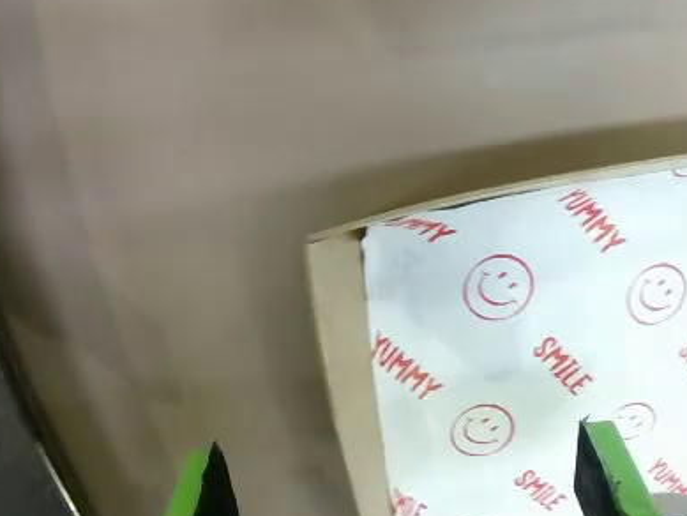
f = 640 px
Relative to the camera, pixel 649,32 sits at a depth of 137 millimetres.
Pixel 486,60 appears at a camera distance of 141 millimetres.
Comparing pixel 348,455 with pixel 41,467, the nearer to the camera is pixel 348,455.
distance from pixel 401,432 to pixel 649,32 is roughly 125 millimetres
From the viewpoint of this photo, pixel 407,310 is 162 millimetres away.
